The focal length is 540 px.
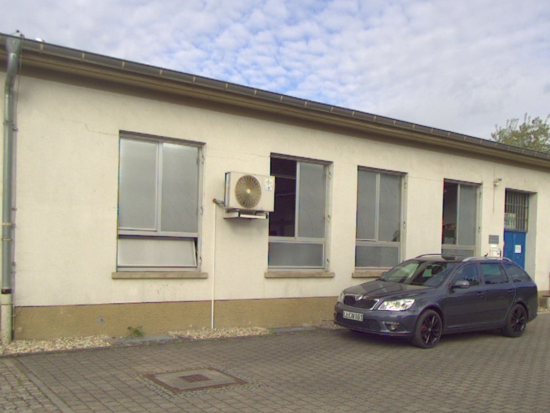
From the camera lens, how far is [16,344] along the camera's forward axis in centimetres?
751

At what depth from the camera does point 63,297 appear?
8253 mm

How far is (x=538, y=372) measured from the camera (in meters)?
7.31

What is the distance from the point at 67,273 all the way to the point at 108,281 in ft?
2.20

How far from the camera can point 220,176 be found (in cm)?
1002

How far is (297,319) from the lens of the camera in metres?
11.0

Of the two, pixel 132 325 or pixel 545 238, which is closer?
pixel 132 325

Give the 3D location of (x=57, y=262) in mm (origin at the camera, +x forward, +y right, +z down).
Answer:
(8207, -3373, 818)

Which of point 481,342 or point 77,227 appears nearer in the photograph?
point 77,227

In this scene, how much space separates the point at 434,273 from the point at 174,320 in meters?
5.25

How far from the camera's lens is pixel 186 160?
9775mm

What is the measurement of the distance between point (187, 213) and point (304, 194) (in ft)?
8.88

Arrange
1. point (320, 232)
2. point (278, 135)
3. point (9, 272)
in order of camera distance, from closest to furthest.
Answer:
point (9, 272)
point (278, 135)
point (320, 232)

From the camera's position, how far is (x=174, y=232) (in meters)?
9.74

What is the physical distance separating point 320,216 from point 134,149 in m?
4.29

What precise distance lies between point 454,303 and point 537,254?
834 centimetres

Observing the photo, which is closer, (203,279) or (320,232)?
(203,279)

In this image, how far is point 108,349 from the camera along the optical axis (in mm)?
7342

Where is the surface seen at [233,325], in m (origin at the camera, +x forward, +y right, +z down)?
(9.72, -0.75, 2.08)

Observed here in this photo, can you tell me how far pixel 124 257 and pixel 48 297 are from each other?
142 cm

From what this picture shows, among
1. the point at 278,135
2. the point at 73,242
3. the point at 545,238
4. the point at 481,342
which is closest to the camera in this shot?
the point at 73,242

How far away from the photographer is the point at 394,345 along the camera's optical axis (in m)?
8.61

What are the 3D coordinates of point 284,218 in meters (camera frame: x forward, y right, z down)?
(17.70, 0.28, 0.37)
